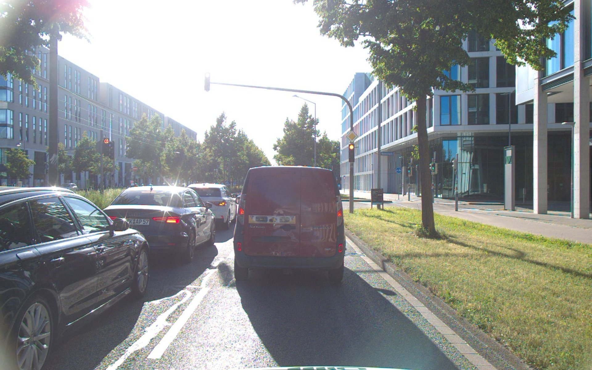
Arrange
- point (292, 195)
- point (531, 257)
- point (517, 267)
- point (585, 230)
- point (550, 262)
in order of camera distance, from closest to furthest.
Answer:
point (292, 195) < point (517, 267) < point (550, 262) < point (531, 257) < point (585, 230)

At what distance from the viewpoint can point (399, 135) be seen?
65.4 metres

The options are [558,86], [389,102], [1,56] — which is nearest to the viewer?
[1,56]

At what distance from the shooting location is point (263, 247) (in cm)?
752

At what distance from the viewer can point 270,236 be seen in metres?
7.42

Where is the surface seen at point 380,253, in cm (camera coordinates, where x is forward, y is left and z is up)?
(1048, -166, -143)

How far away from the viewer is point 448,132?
49485 millimetres

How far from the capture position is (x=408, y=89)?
540 inches

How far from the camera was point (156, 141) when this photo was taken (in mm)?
79353

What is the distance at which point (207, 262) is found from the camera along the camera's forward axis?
378 inches

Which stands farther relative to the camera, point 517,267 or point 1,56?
point 1,56

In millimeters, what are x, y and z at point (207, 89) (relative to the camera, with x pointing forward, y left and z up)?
(23180, 4367, 4085)

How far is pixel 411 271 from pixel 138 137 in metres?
64.2

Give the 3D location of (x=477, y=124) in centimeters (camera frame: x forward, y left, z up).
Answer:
(4876, -1730, 538)

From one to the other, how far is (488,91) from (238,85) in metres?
33.1

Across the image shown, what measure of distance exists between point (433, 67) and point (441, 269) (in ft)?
22.0

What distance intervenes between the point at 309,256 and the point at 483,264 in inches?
141

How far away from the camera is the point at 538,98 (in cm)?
2902

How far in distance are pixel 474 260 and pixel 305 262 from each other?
152 inches

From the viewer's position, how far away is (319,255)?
24.7 feet

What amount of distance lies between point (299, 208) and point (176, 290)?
2.11 meters

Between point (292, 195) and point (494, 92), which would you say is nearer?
point (292, 195)
